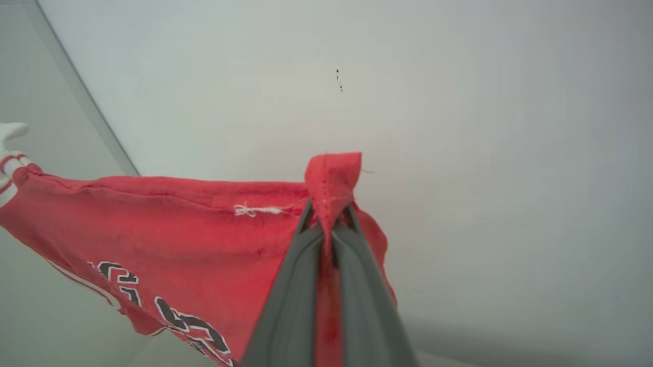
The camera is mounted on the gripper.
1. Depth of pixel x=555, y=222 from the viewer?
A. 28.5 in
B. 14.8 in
B
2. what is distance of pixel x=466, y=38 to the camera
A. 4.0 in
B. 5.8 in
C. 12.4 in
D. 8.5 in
C
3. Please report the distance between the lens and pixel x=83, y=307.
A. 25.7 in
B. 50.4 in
A
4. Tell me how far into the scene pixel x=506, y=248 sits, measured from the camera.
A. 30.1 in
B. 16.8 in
B
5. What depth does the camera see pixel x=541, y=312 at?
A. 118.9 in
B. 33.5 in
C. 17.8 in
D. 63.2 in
C
